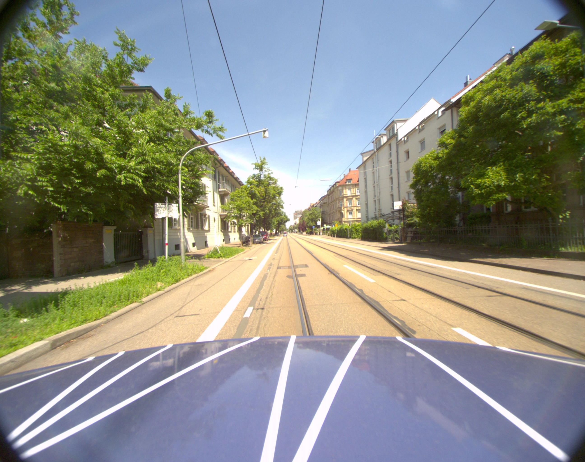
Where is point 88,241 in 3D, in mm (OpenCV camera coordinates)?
(-9064, 377, 9090)

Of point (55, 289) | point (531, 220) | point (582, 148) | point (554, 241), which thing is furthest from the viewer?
point (531, 220)

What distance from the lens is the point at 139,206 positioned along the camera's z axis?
9916mm

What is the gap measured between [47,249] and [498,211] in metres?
25.6

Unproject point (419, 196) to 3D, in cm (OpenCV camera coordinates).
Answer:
(885, -261, 1450)

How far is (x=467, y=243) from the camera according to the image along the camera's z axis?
13.5m

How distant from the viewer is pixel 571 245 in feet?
30.1

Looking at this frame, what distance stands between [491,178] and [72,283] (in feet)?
54.7

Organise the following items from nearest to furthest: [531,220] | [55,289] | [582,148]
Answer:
[55,289] → [582,148] → [531,220]

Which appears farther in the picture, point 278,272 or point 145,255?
point 145,255

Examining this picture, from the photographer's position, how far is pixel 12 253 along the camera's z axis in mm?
8128

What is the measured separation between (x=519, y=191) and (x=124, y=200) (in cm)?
1612

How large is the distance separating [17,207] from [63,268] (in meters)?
2.89

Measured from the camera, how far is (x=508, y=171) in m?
8.74

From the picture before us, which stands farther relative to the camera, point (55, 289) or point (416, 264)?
point (416, 264)

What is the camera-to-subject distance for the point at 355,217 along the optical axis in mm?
63587

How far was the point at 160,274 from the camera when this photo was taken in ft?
26.1

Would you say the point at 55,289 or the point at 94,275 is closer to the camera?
the point at 55,289

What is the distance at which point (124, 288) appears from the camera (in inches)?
222

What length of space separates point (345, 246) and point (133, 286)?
54.4 ft

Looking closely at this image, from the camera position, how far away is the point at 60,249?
798 cm

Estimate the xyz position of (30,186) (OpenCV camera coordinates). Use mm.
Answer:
(-7769, -1382, 6072)

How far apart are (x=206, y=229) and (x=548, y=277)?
24.2 meters
